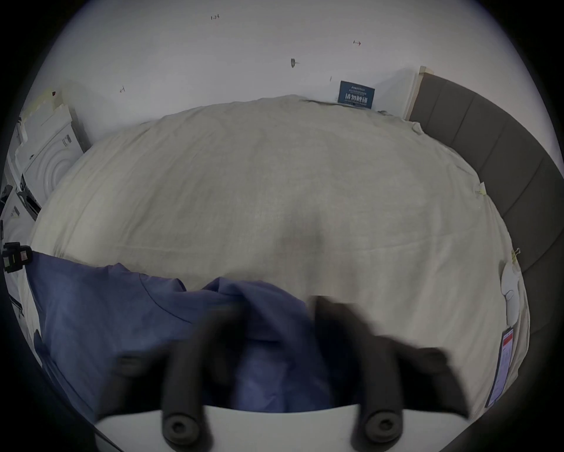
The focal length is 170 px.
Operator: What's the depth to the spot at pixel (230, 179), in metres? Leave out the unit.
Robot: 0.224
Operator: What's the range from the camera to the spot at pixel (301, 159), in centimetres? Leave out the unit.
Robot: 25.1
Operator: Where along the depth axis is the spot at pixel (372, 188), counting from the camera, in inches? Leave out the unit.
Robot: 8.5
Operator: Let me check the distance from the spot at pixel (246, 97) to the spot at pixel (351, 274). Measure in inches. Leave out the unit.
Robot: 33.0
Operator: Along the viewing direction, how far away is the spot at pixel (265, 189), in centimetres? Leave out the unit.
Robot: 21.2
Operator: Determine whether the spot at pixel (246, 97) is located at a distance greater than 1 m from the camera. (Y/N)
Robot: N
